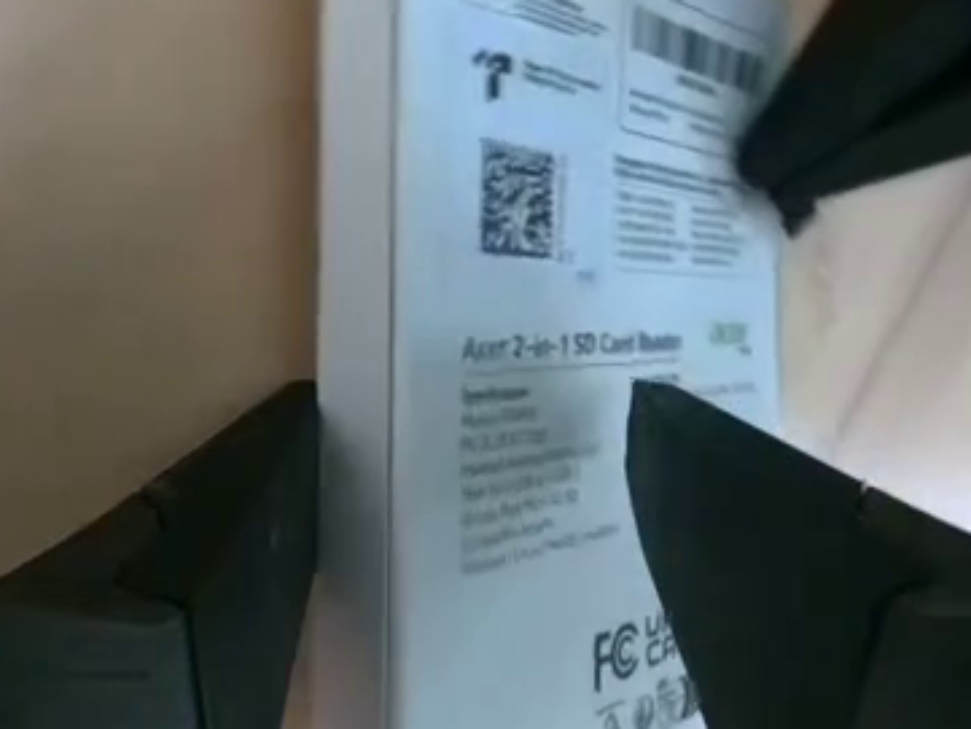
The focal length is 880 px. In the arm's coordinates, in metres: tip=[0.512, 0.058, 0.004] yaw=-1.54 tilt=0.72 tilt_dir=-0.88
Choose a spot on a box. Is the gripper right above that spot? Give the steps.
Box: at (525, 283)
Spot straight below the gripper: (496, 422)
Gap right in the image ≈ 0.001 m
Gap up in the image ≈ 0.017 m
Image right, in the arm's axes = (cos(yaw), sin(yaw)) = (cos(-1.54), sin(-1.54)) = (0.031, -1.000)
Image up, in the arm's axes = (-sin(yaw), cos(yaw)) = (1.000, 0.031)
Move = gap right · image right + gap up · image up = 0.001 · (0.031, -1.000) + 0.017 · (1.000, 0.031) = (0.017, 0.000) m
New position = tip + move = (0.512, 0.058) + (0.017, 0.000) = (0.529, 0.058) m
Length of the move = √(0.017² + 0.000²) = 0.017 m
Lined up (within 0.02 m)? 0.017 < 0.02, so yes
